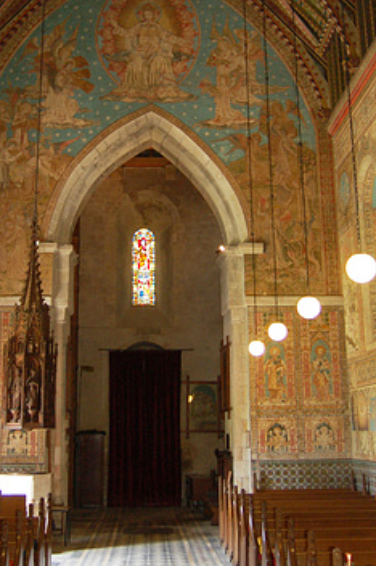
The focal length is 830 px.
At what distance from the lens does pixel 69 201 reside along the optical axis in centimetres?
1742

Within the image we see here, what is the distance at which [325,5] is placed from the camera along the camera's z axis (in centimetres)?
1552

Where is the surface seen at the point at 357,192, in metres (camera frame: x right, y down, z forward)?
(3.08, -1.65, 15.08)

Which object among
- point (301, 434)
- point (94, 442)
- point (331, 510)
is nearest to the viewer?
point (331, 510)

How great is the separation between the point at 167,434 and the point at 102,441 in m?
1.97

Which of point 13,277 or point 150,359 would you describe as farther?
point 150,359

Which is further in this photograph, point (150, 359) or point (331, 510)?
point (150, 359)

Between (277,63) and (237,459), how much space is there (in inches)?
331

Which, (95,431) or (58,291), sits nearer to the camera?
(58,291)

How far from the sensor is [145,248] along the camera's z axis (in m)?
26.0

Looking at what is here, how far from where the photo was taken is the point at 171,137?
17.8 metres

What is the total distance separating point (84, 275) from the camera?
25430 mm

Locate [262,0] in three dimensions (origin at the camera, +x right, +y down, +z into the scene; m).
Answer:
(1.59, -5.97, 17.23)

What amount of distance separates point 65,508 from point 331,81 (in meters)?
9.87

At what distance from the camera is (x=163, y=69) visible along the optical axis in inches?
698

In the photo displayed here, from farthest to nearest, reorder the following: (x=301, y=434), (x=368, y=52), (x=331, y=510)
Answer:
(x=301, y=434)
(x=368, y=52)
(x=331, y=510)

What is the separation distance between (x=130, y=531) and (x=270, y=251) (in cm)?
653

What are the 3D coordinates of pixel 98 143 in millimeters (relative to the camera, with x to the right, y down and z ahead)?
(-1890, -2942, 17415)

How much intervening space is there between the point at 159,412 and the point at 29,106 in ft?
36.8

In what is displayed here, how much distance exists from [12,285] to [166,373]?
9.52m

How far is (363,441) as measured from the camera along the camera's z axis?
15.6 m

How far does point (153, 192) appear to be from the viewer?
84.9 ft

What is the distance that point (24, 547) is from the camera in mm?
8880
